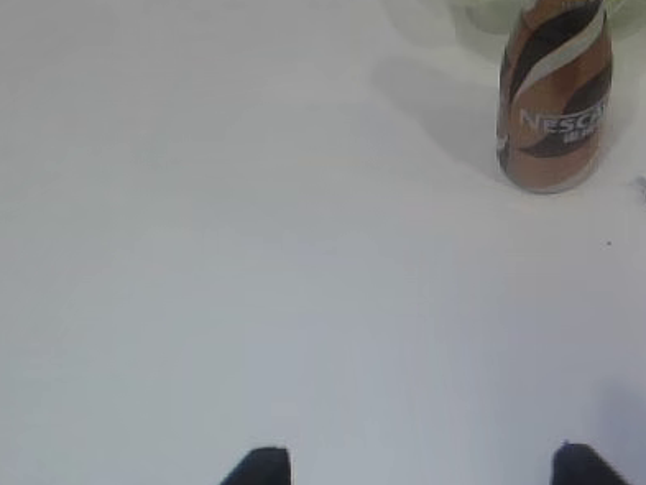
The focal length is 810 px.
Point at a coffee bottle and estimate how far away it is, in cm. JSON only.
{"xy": [558, 53], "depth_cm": 37.6}
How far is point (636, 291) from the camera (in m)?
0.42
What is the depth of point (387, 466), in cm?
39.0
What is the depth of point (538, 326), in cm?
41.9
